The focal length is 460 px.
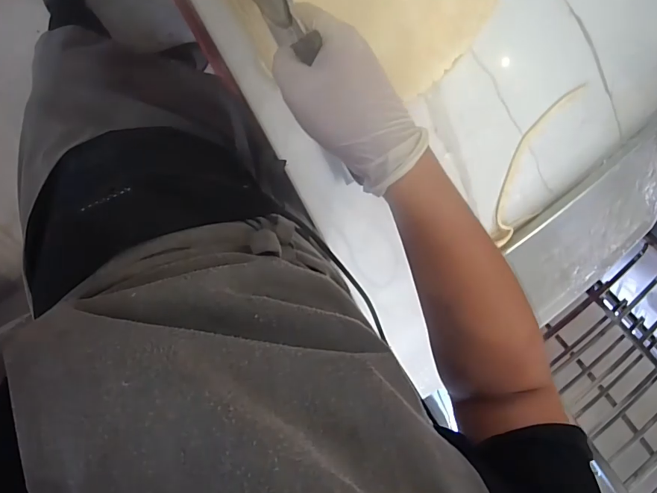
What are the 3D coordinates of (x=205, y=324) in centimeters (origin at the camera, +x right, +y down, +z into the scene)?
(-7.1, 4.7, 26.0)

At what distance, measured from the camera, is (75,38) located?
0.53 metres

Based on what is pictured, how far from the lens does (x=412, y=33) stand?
397 millimetres

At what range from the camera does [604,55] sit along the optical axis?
0.56 meters

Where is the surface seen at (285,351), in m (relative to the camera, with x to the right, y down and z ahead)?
(-0.023, 0.058, 0.246)

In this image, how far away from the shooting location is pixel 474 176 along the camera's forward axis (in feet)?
1.90

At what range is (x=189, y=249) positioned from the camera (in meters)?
0.31

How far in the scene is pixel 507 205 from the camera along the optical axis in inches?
25.43

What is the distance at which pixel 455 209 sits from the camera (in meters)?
0.30

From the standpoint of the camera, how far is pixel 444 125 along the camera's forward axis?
0.50m

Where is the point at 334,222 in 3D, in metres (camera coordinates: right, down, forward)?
(0.007, -0.028, 0.532)

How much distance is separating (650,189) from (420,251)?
89.3 centimetres

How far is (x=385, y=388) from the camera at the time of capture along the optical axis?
24.9 cm
